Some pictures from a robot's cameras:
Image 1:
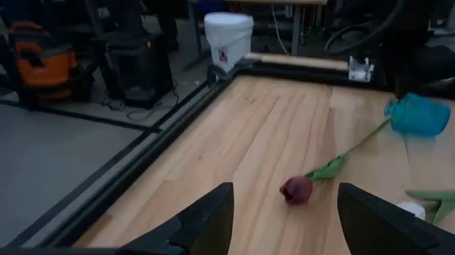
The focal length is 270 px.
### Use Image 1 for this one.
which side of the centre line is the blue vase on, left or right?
Right

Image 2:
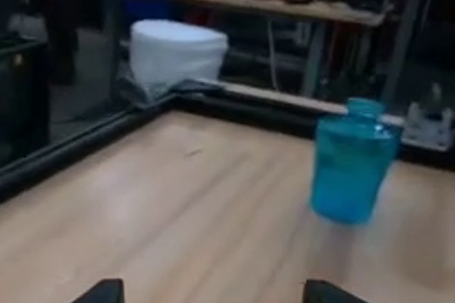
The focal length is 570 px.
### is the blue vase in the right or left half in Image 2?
Right

